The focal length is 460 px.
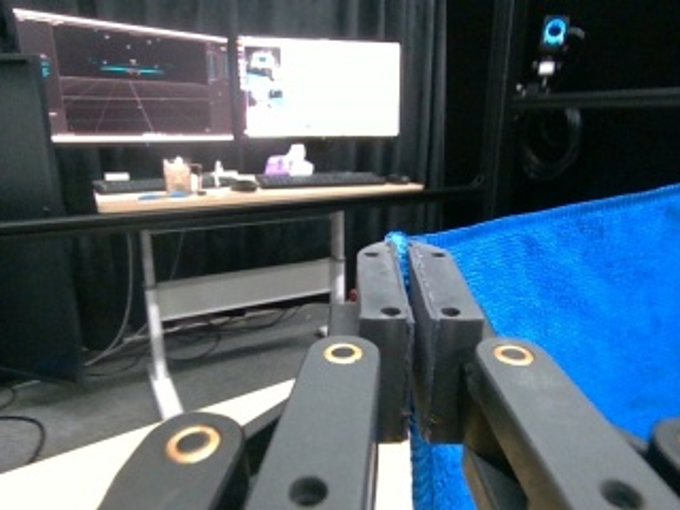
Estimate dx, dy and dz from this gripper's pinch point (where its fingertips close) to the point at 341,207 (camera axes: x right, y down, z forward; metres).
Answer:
(-0.010, -0.143, 1.193)

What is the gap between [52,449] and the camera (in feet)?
4.605

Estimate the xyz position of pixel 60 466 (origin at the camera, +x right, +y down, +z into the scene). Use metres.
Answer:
(-0.270, 0.205, 0.452)

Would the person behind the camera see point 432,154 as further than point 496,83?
Yes

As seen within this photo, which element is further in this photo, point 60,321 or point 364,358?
point 60,321

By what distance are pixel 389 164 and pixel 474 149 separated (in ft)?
3.273

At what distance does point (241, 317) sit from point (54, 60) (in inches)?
53.03

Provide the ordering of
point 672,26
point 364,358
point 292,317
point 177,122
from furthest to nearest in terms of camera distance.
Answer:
1. point 292,317
2. point 177,122
3. point 672,26
4. point 364,358

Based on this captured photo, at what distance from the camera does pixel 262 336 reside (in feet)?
6.975

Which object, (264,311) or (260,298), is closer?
(260,298)

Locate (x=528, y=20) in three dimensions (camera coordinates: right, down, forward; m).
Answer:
(0.590, -0.737, 1.420)

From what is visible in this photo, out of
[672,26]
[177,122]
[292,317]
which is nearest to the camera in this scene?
[672,26]

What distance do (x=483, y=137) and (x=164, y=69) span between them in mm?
1070

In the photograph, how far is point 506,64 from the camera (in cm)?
141.0

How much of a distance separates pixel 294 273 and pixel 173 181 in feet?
2.412

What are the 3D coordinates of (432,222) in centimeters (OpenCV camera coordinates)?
(54.3, -19.3, 269.4)

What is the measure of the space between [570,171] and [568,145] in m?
0.081

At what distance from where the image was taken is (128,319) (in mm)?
1963

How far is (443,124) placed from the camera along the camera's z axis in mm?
1465

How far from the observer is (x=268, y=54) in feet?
5.368

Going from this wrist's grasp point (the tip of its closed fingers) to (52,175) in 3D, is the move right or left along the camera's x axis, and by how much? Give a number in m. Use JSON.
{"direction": "left", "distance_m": 0.826}

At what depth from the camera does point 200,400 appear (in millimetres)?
1659

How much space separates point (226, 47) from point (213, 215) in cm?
79.0

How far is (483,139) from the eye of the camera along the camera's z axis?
1542 millimetres

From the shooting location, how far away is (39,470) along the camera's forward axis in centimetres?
44.6

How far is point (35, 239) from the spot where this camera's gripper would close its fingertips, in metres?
1.049

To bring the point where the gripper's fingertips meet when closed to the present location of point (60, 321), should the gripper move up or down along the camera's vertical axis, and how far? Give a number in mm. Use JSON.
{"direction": "down", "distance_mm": 198}
